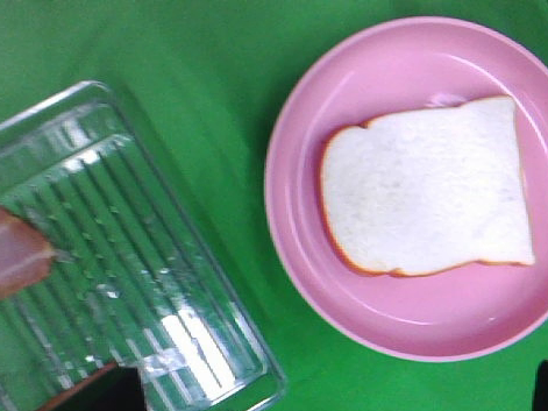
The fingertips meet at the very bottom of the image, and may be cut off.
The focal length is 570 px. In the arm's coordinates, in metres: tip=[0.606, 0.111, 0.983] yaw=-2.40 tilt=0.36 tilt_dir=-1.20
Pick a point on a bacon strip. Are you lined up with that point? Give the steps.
Bacon strip: pixel (9, 255)
Spot straight below the gripper: (276, 292)
Error right in the image ≈ -0.155 m
Error up in the image ≈ 0.022 m
Image right, in the arm's axes = (cos(yaw), sin(yaw)) = (cos(-2.40), sin(-2.40)) = (-0.737, -0.675)
Image up, in the arm's axes = (-sin(yaw), cos(yaw)) = (0.675, -0.737)
Move = error right * image right + error up * image up = -0.155 * (-0.737, -0.675) + 0.022 * (0.675, -0.737) = (0.129, 0.088) m
Goal = tip + move = (0.606, 0.111) + (0.129, 0.088) = (0.735, 0.199) m
Length of the move = sqrt(0.129^2 + 0.088^2) = 0.156 m
Lined up (within 0.02 m)? 0.156 >= 0.02, so no
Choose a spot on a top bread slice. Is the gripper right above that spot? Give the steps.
Top bread slice: pixel (421, 186)
Spot straight below the gripper: (276, 292)
Error right in the image ≈ 0.086 m
Error up in the image ≈ 0.067 m
Image right, in the arm's axes = (cos(yaw), sin(yaw)) = (cos(-2.40), sin(-2.40)) = (-0.737, -0.675)
Image up, in the arm's axes = (-sin(yaw), cos(yaw)) = (0.675, -0.737)
Move = error right * image right + error up * image up = 0.086 * (-0.737, -0.675) + 0.067 * (0.675, -0.737) = (-0.018, -0.107) m
Goal = tip + move = (0.606, 0.111) + (-0.018, -0.107) = (0.588, 0.004) m
Length of the move = sqrt((-0.018)^2 + (-0.107)^2) = 0.109 m
Lined up (within 0.02 m)? 0.109 >= 0.02, so no
